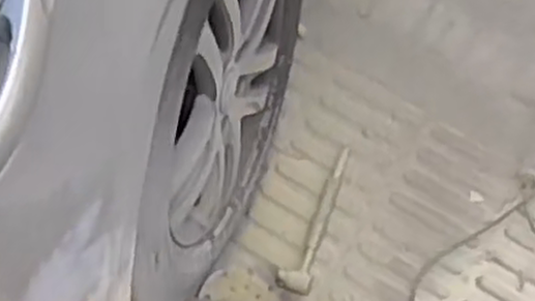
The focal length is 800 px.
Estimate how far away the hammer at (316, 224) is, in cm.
135.0
